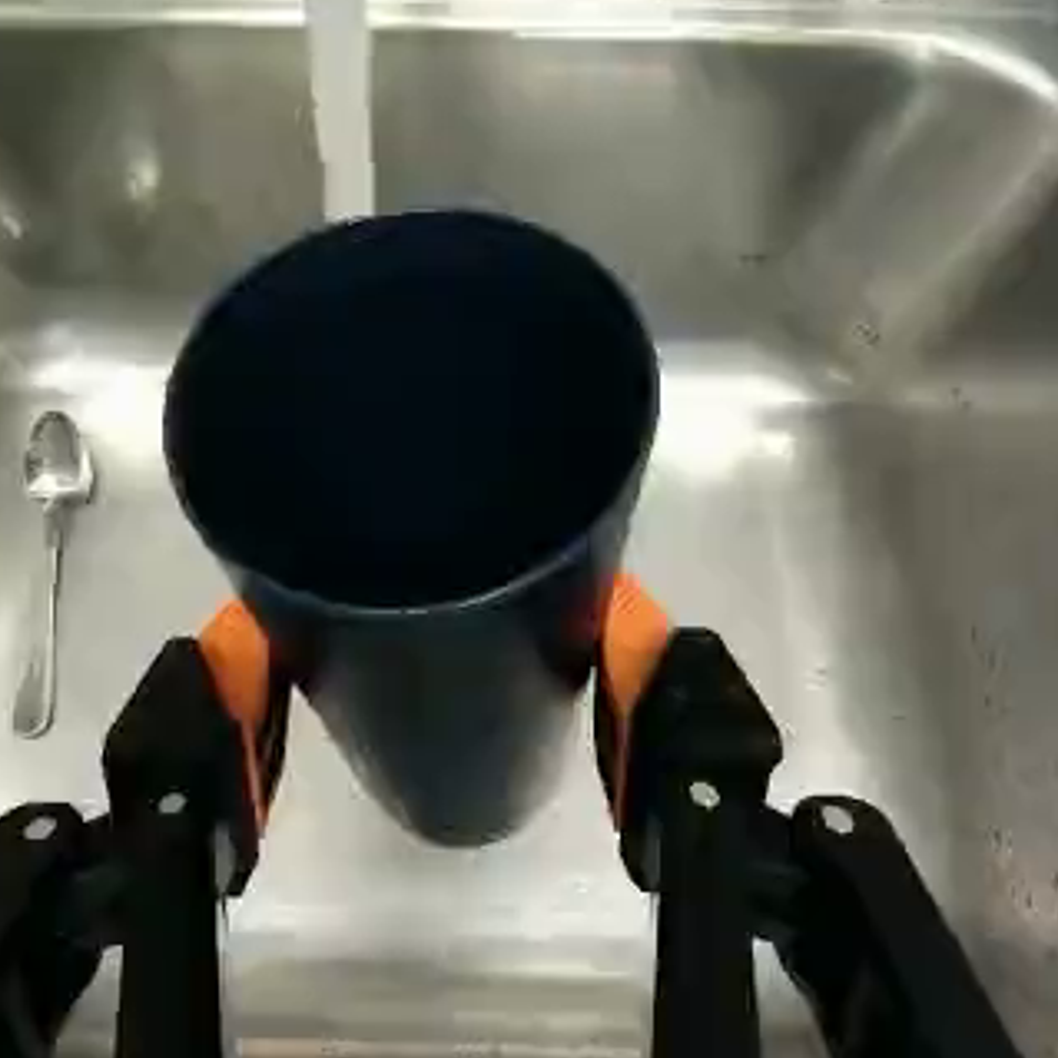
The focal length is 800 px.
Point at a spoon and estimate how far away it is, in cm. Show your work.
Pixel: (58, 462)
Edge pixels: (49, 728), (62, 414)
Span in pixels = √((62 − 49)² + (728 − 414)²) = 314 px
Physical span ≈ 16.9 cm
Depth = focal length × physical span ÷ span in pixels = 800 × 16.9 ÷ 314 = 43.1 cm
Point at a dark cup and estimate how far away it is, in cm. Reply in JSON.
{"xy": [412, 412], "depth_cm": 14.8}
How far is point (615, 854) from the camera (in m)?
0.380
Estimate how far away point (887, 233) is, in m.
0.379
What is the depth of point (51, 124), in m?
0.362
